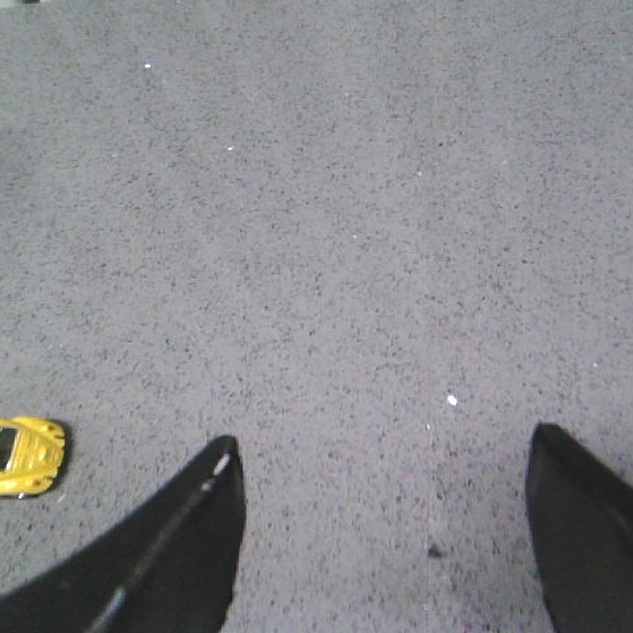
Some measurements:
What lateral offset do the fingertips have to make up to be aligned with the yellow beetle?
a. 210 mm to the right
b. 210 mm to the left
b.
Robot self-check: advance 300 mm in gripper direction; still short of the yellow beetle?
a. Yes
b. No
b.
